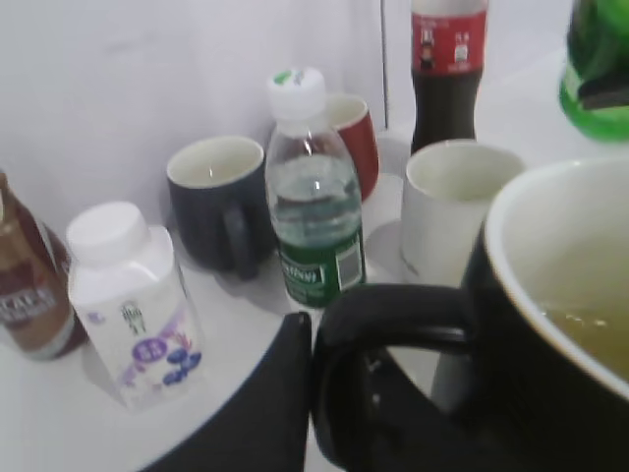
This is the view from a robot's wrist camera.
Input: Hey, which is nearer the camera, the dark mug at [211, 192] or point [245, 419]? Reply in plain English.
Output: Looking at the dark mug at [211, 192] and point [245, 419], what sits nearer the lens is point [245, 419].
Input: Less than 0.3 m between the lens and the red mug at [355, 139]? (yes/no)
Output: no
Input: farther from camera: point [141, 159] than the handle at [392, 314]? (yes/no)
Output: yes
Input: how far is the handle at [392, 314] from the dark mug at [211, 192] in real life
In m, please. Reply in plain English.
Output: The distance separating the dark mug at [211, 192] and the handle at [392, 314] is roughly 0.285 m.
